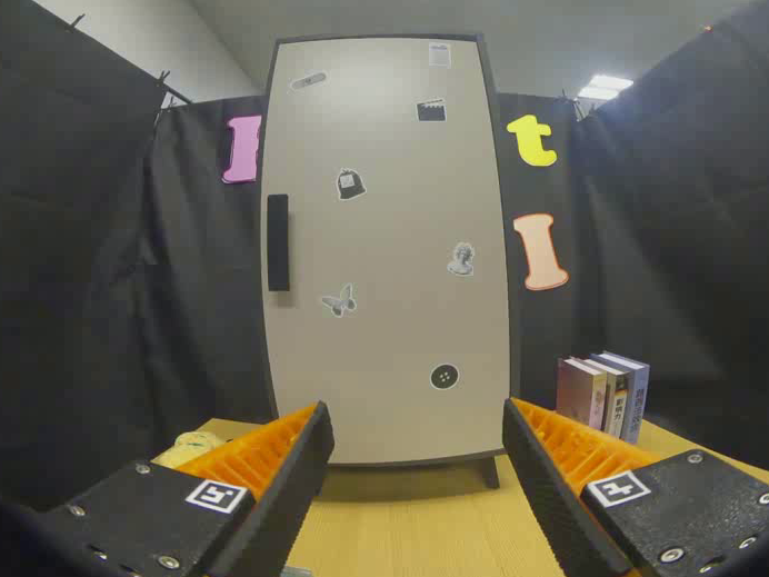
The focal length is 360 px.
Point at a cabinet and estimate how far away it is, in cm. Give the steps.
Position in the image: (389, 260)
Edge pixels: (263, 256), (504, 243)
Size in pixels = √((504 - 263)² + (256 - 243)²) = 241 px
Real size ≈ 33.8 cm
Depth = focal length · real size / size in pixels = 360 · 33.8 / 241 = 50.5 cm
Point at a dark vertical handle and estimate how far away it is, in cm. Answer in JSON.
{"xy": [277, 241], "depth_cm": 47.1}
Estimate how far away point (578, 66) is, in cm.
258.5
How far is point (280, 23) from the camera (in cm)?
200.4
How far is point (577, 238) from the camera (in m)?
1.353
